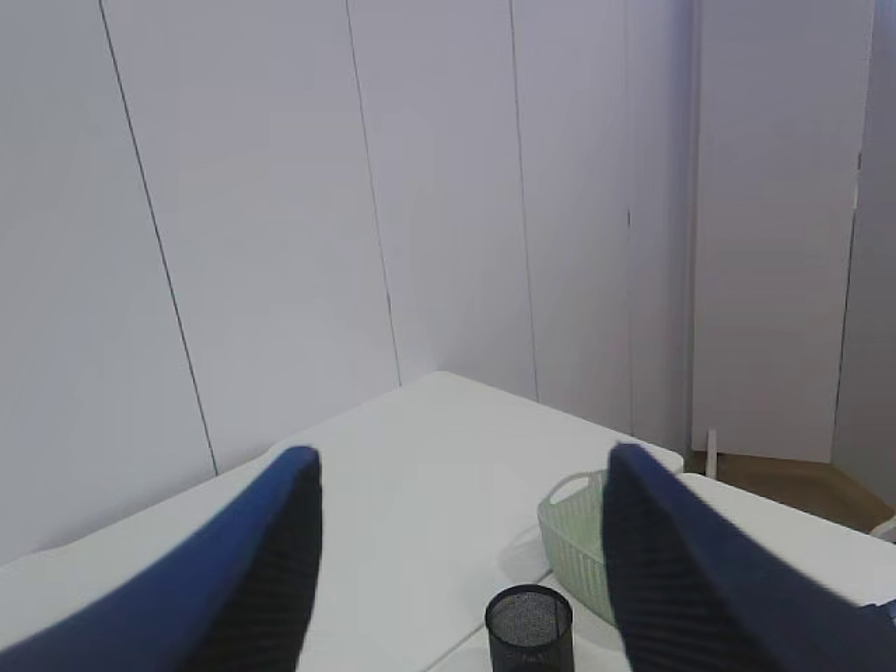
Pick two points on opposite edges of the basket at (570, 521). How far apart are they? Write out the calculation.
Actual size ~ 15.0 cm
Edge pixels: (570, 476), (577, 598)
Size in pixels = sqrt((577 - 570)**2 + (598 - 476)**2) = 122 px
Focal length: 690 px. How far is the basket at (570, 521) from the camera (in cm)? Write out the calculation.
Depth = focal length * actual size / size in pixels = 690 * 15.0 / 122 = 84.8 cm
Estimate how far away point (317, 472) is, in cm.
11.5
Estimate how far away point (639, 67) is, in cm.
171.8
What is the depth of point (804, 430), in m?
2.029
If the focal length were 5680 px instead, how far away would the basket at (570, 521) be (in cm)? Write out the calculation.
Depth = focal length * actual size / size in pixels = 5680 * 15.0 / 122 = 698.4 cm
